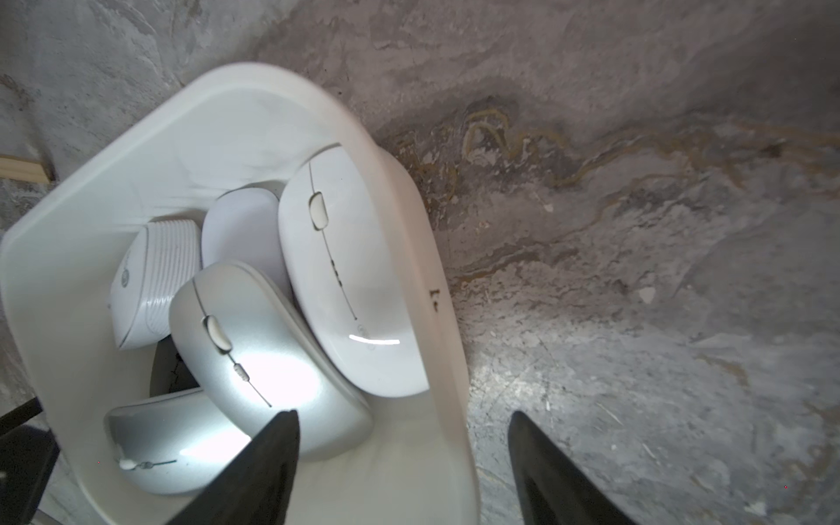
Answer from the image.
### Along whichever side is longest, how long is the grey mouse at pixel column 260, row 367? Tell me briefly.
It comes to about 10.4cm.

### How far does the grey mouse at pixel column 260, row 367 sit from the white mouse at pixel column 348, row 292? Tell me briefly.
I'd say 5.1cm.

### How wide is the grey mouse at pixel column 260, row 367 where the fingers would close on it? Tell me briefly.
roughly 5.6cm

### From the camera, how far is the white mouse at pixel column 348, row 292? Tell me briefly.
Roughly 12.0cm.

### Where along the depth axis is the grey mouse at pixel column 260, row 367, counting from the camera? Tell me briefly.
I'd say 12.8cm.

